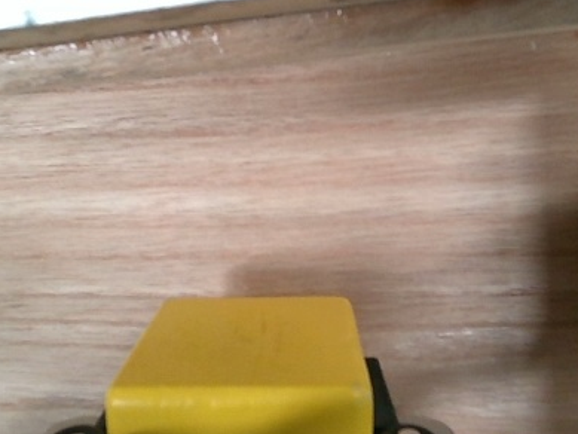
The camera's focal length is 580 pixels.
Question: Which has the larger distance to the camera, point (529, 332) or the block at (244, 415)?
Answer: Point (529, 332)

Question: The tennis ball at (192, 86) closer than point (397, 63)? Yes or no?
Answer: Can't see any tennis ball

